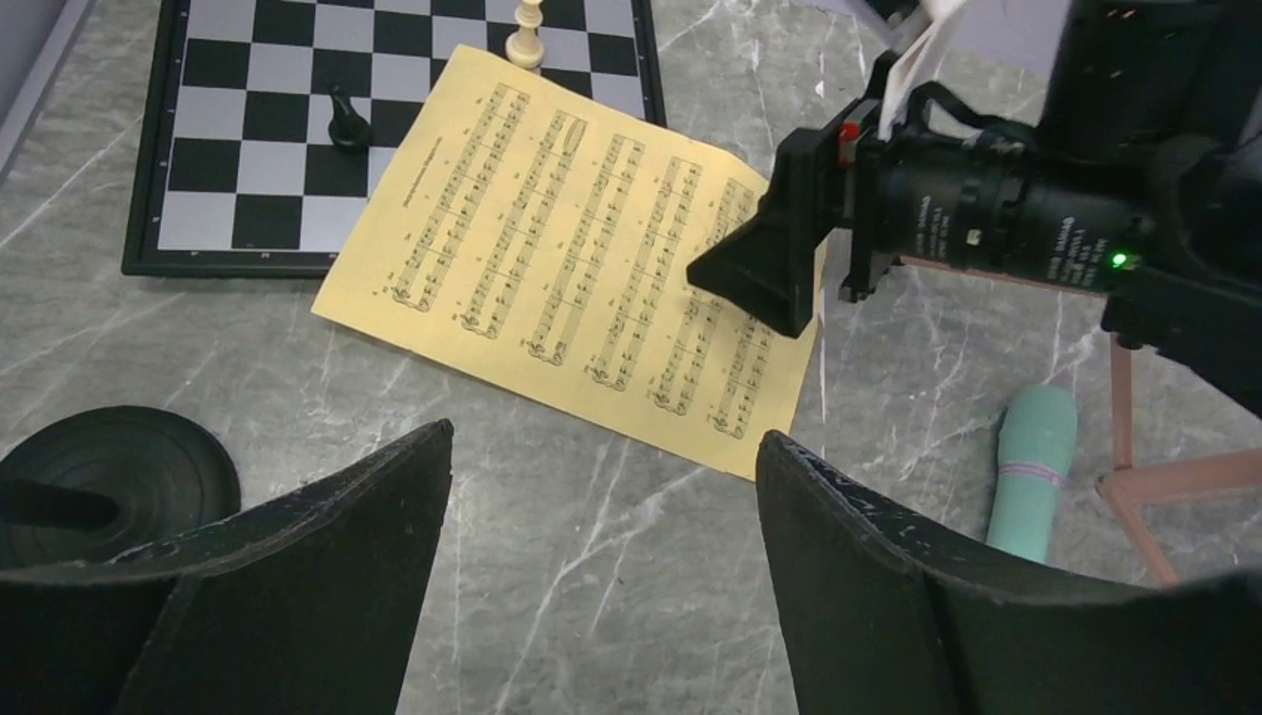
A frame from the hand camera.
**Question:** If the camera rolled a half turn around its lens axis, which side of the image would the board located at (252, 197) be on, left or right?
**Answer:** Right.

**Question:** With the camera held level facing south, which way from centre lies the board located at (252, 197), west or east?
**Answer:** East.

